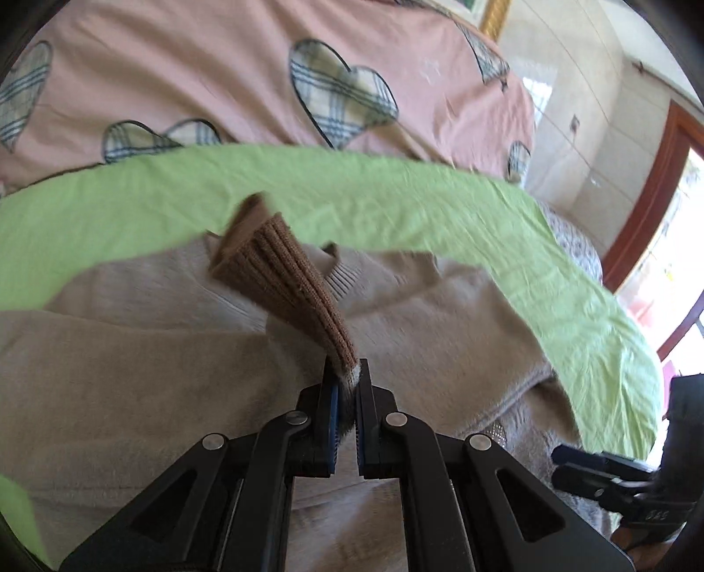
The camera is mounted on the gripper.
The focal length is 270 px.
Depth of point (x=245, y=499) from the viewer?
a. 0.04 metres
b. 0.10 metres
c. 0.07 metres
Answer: a
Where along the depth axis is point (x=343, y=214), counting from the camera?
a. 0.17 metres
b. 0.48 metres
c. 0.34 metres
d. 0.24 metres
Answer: c
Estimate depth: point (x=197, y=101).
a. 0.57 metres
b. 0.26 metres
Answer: b
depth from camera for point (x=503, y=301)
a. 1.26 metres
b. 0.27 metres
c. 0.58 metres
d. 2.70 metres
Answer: b
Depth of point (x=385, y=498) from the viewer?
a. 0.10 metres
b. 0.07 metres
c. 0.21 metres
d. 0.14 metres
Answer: d
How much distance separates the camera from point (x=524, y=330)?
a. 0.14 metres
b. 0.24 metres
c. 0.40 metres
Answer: b
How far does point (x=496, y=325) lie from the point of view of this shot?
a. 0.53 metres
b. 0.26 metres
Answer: b
